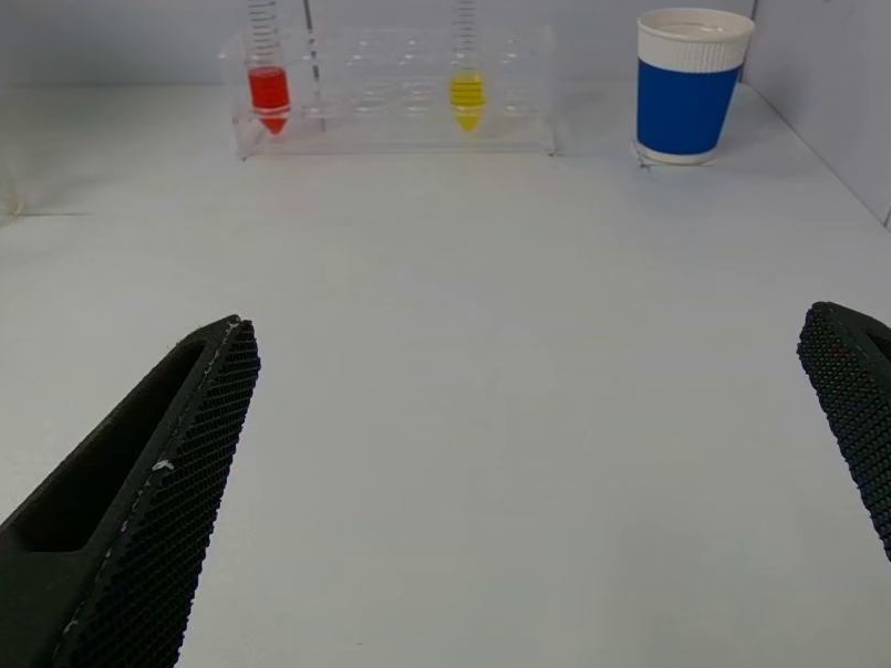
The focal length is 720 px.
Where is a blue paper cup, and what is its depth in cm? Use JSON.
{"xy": [692, 39], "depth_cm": 45.4}
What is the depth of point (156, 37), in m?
0.650
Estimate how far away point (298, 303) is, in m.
0.380
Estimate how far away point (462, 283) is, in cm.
39.4
